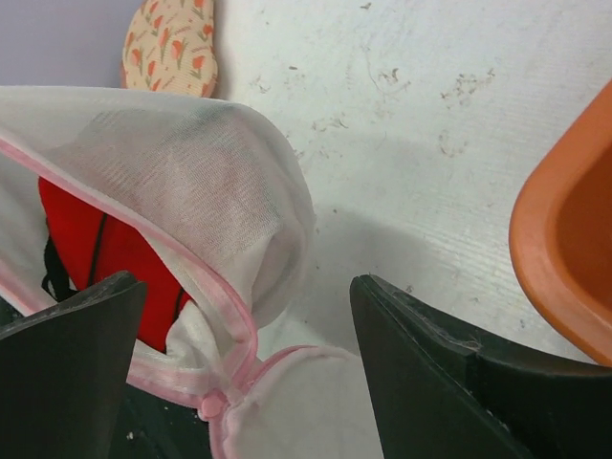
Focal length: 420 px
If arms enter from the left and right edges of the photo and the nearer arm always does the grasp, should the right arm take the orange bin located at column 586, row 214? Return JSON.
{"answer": "yes"}

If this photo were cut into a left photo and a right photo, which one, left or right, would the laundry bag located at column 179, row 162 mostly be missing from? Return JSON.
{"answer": "right"}

